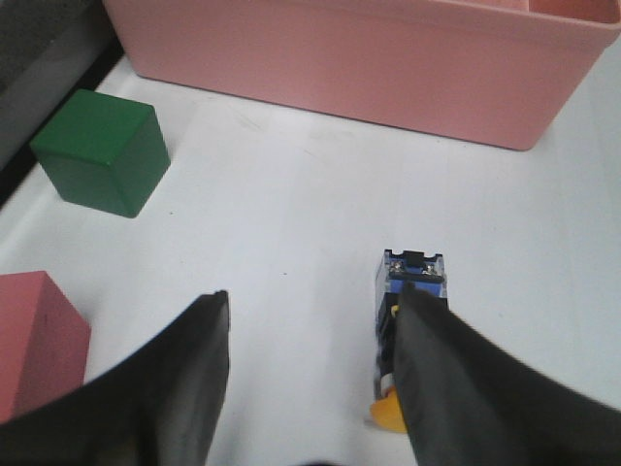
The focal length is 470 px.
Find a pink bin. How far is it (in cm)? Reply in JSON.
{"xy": [473, 70], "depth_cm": 28.2}
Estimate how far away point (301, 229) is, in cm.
28.5
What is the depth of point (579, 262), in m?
0.274
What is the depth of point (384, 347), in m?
0.225
